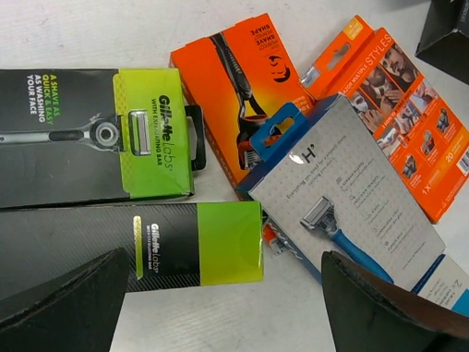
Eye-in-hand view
Rotate the picture 90 degrees anticlockwise: which edge, top or bottom, is the orange pack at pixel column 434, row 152 now closer to?
top

Is the orange pack farther from the left or right edge of the photo?
left

